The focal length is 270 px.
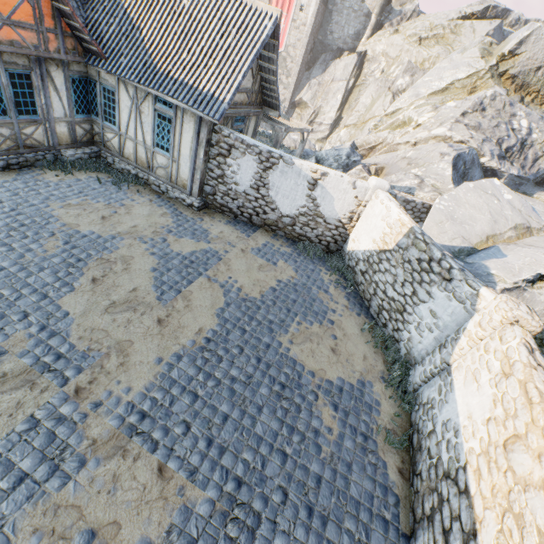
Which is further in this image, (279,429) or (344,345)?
(344,345)

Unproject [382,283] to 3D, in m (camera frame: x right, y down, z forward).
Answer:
(3.55, 0.37, 8.71)

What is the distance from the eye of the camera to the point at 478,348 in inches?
216

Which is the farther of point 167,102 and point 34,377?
point 167,102

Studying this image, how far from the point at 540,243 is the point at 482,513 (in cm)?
787

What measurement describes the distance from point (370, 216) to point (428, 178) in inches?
207

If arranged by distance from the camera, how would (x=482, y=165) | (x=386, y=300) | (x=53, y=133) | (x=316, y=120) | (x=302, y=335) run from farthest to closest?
(x=316, y=120) → (x=482, y=165) → (x=53, y=133) → (x=386, y=300) → (x=302, y=335)

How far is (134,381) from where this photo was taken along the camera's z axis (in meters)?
5.21

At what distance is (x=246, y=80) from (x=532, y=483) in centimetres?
1238

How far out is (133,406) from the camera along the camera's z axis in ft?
16.0

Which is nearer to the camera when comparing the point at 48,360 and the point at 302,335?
the point at 48,360

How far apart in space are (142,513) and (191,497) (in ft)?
2.25

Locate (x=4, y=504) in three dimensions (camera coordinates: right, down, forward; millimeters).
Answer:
(-3519, 3060, 3580)

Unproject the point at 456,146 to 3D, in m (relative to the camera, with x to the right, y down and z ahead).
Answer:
(9.31, -6.34, 13.76)

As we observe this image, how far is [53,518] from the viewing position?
3.62 metres

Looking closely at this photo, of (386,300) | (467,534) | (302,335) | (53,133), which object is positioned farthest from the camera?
(53,133)

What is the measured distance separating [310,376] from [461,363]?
10.6ft

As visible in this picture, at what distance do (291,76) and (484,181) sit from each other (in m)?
34.6

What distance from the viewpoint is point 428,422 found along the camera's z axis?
5.77 metres

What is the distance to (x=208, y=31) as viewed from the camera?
28.1 feet

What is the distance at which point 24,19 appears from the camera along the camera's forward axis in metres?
7.25

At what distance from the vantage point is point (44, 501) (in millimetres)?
3709

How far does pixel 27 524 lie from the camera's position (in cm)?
351
